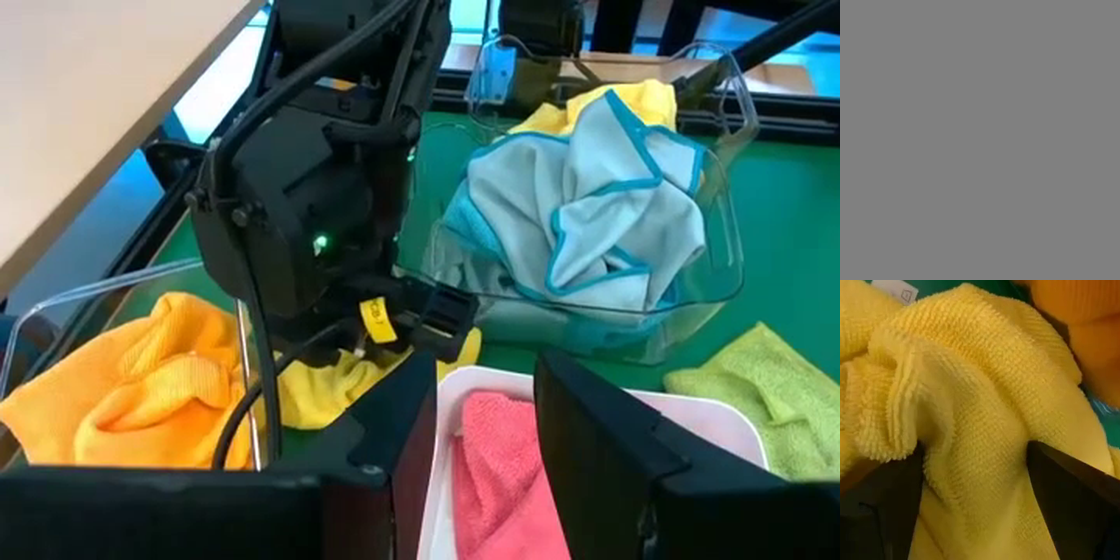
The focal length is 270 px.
The horizontal and vertical correction to target the yellow microfiber towel at 958,373 is 0.3 inches to the left and 1.5 inches up.
The z-distance from the camera to the yellow microfiber towel at 958,373 is 3.5 inches.
